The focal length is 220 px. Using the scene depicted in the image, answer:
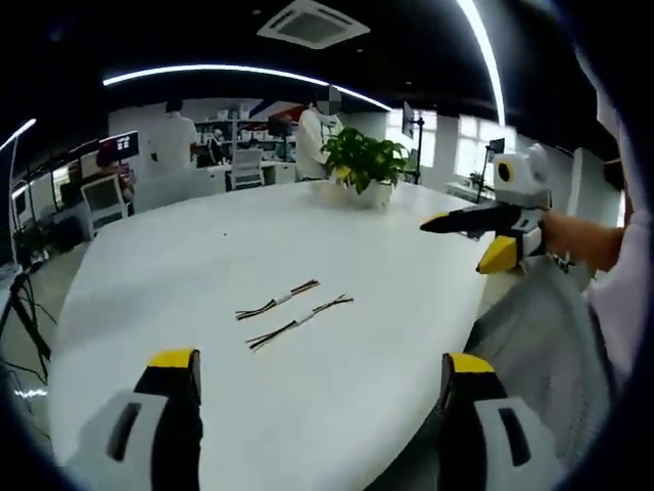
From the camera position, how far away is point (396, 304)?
1.123 ft

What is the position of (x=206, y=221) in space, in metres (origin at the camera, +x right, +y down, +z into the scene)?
(-0.402, -0.106, 0.646)

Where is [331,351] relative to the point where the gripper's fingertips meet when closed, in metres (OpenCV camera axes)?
(0.011, 0.075, 0.129)

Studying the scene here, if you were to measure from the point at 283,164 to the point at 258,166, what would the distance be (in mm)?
451

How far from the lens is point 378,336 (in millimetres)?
279

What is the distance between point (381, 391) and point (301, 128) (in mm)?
1704

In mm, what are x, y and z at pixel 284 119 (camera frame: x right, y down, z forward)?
(-882, -2905, 3968)

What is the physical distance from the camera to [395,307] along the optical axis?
13.24 inches

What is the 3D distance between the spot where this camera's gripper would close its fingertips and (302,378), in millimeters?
130

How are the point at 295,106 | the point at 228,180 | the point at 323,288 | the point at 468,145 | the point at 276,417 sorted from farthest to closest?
the point at 295,106, the point at 468,145, the point at 228,180, the point at 323,288, the point at 276,417

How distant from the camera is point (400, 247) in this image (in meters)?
0.556

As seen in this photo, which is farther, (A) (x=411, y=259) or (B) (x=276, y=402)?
(A) (x=411, y=259)

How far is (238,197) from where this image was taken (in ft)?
3.107

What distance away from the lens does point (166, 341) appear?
0.721 feet

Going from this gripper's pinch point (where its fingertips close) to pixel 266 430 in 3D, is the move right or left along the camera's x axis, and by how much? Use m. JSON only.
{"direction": "left", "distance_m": 0.055}

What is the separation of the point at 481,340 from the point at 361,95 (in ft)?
20.144

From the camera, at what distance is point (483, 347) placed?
251 millimetres

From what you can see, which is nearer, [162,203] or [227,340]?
[227,340]

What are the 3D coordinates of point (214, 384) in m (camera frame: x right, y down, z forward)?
(-0.126, 0.149, 0.186)

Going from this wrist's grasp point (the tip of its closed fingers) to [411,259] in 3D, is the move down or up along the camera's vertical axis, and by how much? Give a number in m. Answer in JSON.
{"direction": "up", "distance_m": 0.034}

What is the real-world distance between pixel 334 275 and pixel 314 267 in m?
0.048

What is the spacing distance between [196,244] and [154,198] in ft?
2.491

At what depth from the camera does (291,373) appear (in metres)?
0.217

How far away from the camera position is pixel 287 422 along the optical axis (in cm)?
16.1

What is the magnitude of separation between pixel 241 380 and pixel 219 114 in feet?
18.012

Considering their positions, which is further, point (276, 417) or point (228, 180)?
point (228, 180)

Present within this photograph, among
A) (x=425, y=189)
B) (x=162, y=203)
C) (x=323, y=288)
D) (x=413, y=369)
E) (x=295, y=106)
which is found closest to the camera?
(x=413, y=369)
